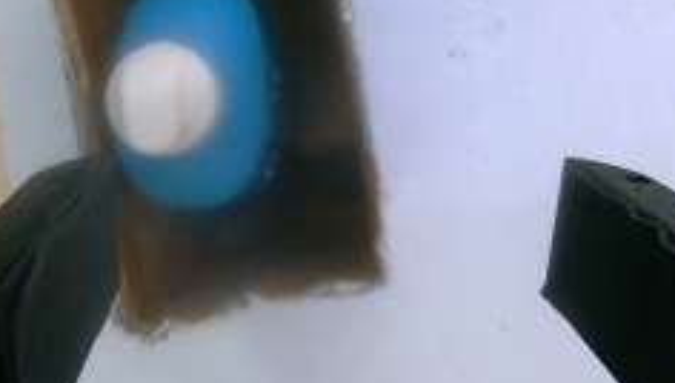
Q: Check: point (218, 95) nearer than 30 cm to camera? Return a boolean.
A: true
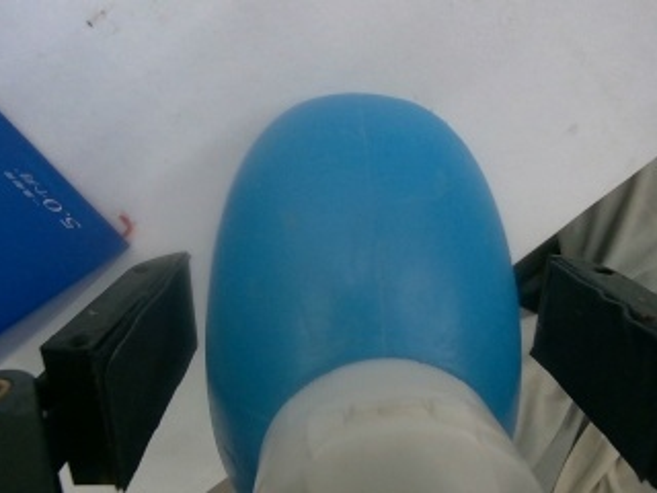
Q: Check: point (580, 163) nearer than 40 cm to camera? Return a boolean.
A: true
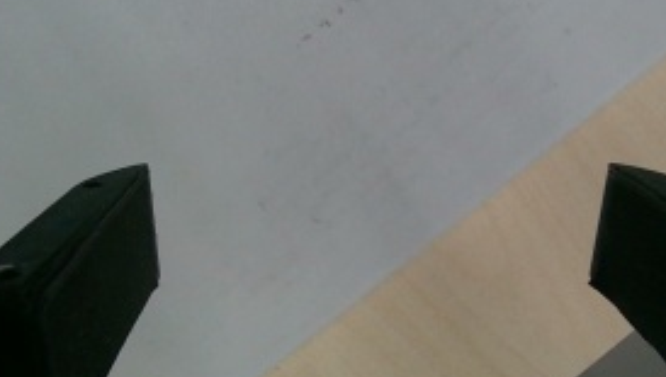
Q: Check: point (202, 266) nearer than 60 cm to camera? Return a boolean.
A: true
